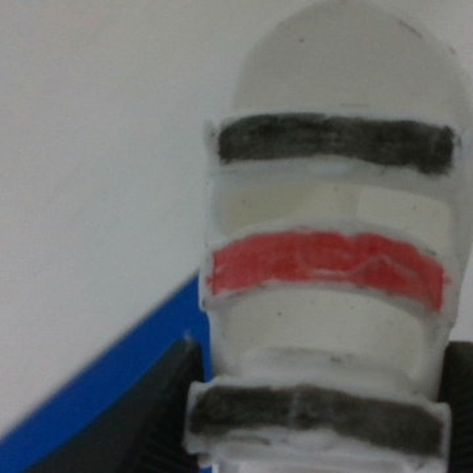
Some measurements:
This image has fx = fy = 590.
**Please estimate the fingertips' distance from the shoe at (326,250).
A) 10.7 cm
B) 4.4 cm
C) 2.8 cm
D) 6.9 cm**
B

